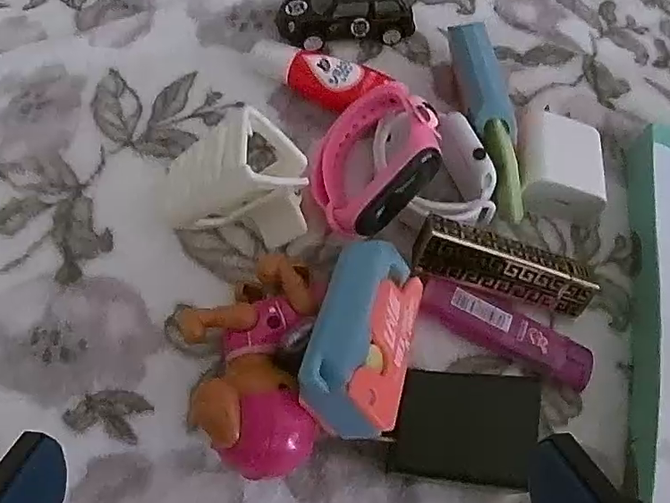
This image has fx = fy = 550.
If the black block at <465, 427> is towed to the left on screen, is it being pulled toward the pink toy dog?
yes
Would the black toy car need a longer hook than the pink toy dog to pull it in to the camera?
yes
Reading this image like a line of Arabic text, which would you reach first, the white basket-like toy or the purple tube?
the purple tube
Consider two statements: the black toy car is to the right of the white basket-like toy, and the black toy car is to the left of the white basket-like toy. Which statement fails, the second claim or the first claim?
the second claim
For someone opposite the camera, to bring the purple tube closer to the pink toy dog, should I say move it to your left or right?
right
